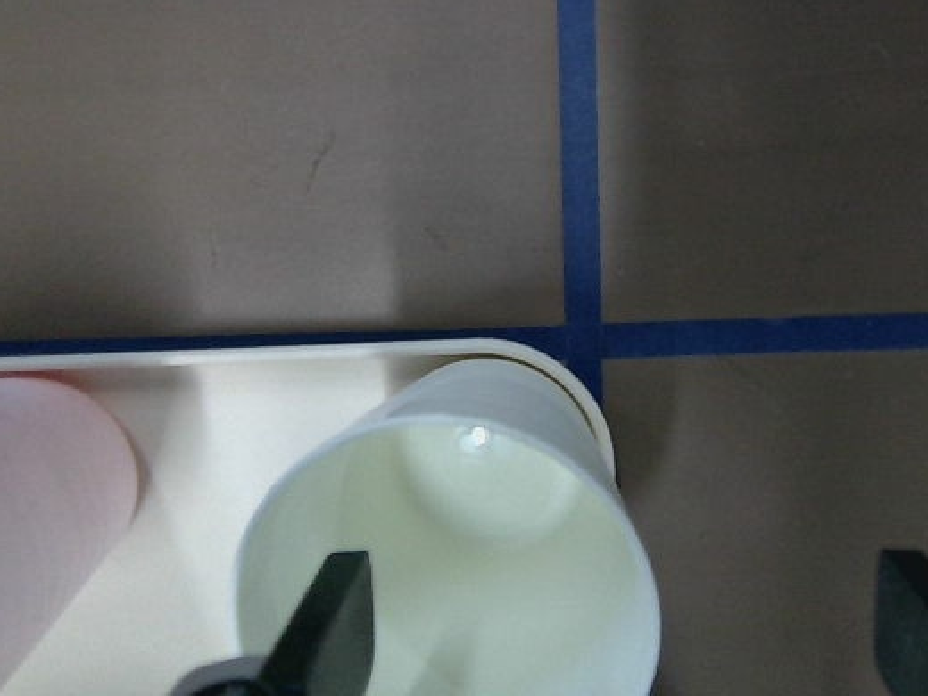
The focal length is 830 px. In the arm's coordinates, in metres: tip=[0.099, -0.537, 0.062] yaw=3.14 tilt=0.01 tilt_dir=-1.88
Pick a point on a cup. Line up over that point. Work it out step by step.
Cup: pixel (475, 486)
Going straight down, the gripper lands at: (614, 455)
Offset right in the image ≈ -0.039 m
Offset up in the image ≈ -0.010 m
Image right, in the arm's axes = (cos(yaw), sin(yaw)) = (cos(3.14), sin(3.14)) = (-1.000, 0.002)
Image up, in the arm's axes = (-sin(yaw), cos(yaw)) = (-0.002, -1.000)
Move = offset right * image right + offset up * image up = -0.039 * (-1.000, 0.002) + (-0.010) * (-0.002, -1.000) = (0.039, 0.010) m
Goal = tip + move = (0.099, -0.537) + (0.039, 0.010) = (0.138, -0.527) m
Length of the move = sqrt(0.039^2 + 0.010^2) = 0.040 m
Lined up already (within 0.02 m)? 0.040 >= 0.02, so no
